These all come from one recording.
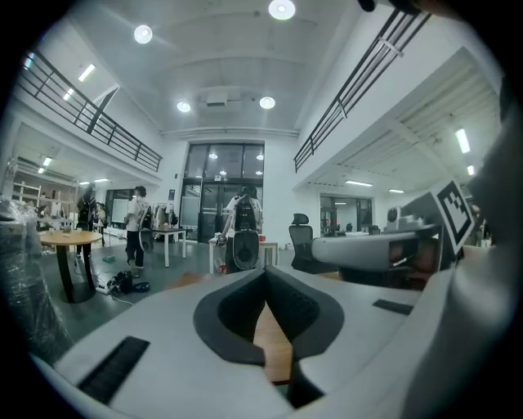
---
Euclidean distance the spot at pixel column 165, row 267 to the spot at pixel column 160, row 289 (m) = 0.78
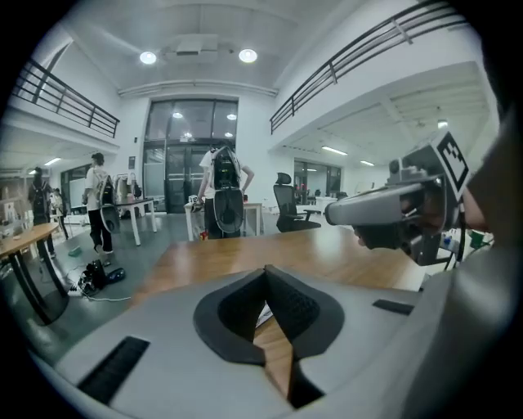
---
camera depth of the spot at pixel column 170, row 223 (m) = 2.75
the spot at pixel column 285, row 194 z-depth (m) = 1.73
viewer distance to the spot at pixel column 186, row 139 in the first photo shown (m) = 4.02
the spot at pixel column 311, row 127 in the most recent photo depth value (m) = 2.37
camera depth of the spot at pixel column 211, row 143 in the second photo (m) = 3.64
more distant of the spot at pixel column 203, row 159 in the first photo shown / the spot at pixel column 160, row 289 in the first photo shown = spot at pixel column 203, row 159 in the first photo shown
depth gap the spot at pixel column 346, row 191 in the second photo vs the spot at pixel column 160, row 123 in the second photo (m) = 2.19
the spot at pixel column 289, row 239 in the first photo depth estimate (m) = 4.24
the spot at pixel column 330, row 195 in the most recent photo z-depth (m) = 5.26
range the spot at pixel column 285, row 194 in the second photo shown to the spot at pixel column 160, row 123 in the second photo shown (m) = 4.65
